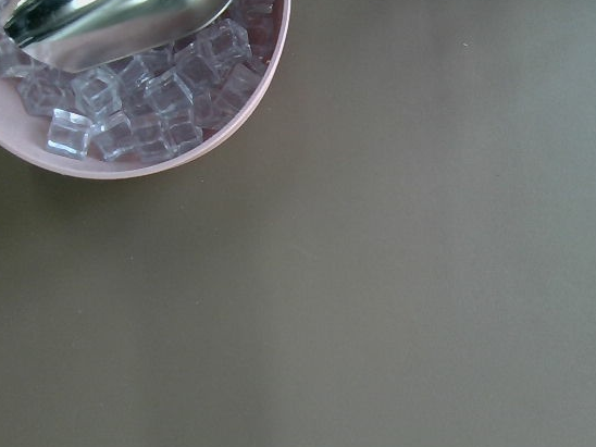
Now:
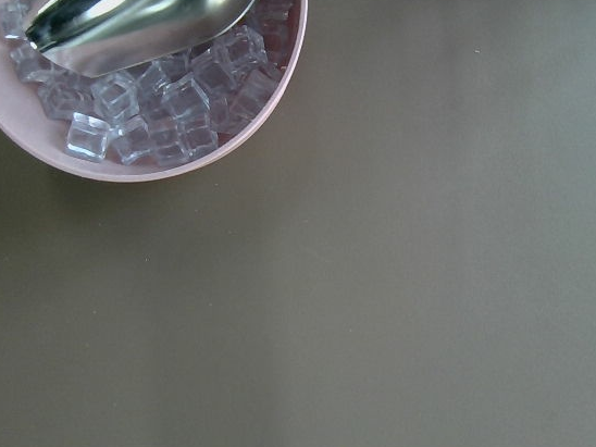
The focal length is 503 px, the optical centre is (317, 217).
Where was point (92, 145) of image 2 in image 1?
[74, 141]
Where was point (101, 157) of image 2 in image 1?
[83, 153]
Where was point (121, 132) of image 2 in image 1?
[103, 128]
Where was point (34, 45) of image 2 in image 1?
[12, 40]
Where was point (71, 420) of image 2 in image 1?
[57, 421]
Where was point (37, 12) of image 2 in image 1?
[16, 5]
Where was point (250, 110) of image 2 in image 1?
[234, 105]
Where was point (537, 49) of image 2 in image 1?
[526, 42]
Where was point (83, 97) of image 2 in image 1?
[64, 92]
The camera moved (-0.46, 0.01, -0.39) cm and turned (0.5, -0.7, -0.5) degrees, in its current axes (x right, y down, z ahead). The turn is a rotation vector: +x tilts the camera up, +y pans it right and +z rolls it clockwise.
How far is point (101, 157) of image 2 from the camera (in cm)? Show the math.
Match in image 1: (83, 153)
Lens distortion: small
Without the rotation = (83, 153) rotated by (-0.5, 0.7, 0.5) degrees = (91, 156)
Disparity in x = 91 - 101 = -10 px
Pixels from centre = 91 - 317 = -226 px
Depth = (focal length * move right - pixels from centre * move ahead) / disparity = (503 * (-0.46) - (-226) * (-0.39)) / (-10) = (-231.38 - 88.14) / (-10) = -319.52 / (-10) = 32.0 cm
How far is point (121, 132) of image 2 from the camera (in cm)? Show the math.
Match in image 1: (103, 128)
Lens distortion: small
Without the rotation = (103, 128) rotated by (-0.5, 0.7, 0.5) degrees = (111, 131)
Disparity in x = 111 - 121 = -10 px
Pixels from centre = 111 - 317 = -206 px
Depth = (focal length * move right - pixels from centre * move ahead) / disparity = (503 * (-0.46) - (-206) * (-0.39)) / (-10) = (-231.38 - 80.34) / (-10) = -311.72 / (-10) = 31.2 cm
